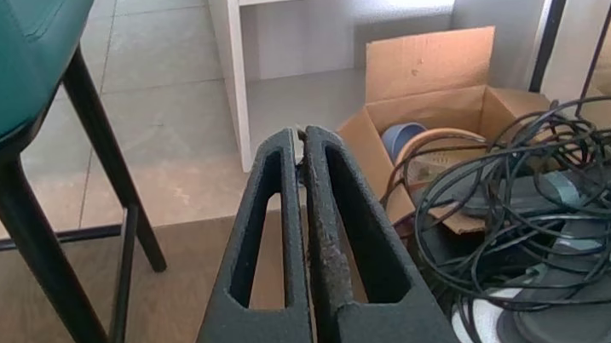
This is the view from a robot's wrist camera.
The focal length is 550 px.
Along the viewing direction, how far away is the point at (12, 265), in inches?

40.2 in

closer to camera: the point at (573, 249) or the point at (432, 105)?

The point at (573, 249)

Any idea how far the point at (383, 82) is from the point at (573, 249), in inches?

19.4 in

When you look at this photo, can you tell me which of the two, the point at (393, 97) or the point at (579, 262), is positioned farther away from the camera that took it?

The point at (393, 97)

